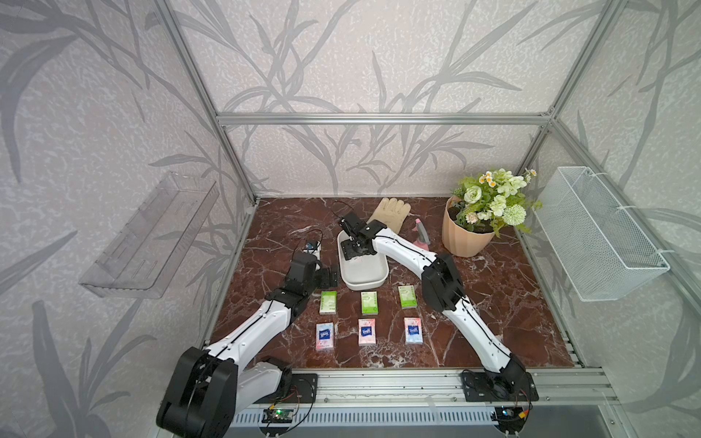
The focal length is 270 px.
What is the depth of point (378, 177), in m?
1.196
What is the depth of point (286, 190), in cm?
124.9
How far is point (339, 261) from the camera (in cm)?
94.3
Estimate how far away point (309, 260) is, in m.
0.675
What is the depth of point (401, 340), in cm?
83.7
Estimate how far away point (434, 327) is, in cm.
86.2
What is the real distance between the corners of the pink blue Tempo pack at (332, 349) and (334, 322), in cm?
7.5
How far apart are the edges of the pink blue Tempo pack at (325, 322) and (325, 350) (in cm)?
7.9
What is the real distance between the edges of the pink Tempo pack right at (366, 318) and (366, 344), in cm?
7.6
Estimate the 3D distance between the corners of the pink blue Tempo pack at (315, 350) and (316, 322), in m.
0.079
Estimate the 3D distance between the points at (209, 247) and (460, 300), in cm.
85.6
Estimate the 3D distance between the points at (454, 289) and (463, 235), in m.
0.277
